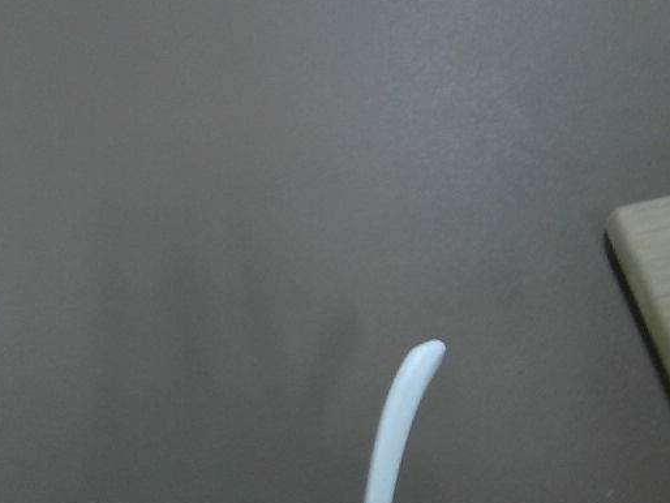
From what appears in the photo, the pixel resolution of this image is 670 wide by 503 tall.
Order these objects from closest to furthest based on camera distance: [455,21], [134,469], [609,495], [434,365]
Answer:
[434,365]
[609,495]
[134,469]
[455,21]

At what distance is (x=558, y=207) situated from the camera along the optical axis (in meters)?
0.27

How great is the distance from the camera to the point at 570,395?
0.24 m

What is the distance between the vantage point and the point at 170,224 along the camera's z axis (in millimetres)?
297

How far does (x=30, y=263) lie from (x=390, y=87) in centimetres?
20.4

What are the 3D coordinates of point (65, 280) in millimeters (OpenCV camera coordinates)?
(-132, 14, 293)

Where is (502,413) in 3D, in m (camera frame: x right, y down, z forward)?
(0.066, 0.063, 0.241)

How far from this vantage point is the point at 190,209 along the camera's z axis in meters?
0.30

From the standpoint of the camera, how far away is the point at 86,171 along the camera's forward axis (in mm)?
317

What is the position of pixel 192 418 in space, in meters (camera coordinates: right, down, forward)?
(-0.061, 0.071, 0.258)

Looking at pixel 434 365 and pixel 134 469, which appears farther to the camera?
pixel 134 469

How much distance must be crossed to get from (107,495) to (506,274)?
19.2 cm

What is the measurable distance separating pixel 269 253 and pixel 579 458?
0.502ft

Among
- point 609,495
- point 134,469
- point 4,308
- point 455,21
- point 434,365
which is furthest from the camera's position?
point 455,21

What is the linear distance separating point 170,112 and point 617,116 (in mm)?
226

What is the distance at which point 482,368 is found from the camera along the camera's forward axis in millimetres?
248

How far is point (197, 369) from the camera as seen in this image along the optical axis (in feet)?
0.87

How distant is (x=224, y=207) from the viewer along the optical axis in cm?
29.6

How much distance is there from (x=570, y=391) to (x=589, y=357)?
1.6 centimetres

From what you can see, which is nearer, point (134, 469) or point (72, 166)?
point (134, 469)

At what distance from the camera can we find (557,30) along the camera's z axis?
307mm

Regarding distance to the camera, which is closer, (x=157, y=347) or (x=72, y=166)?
(x=157, y=347)

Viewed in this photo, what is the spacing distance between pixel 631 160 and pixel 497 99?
0.07m
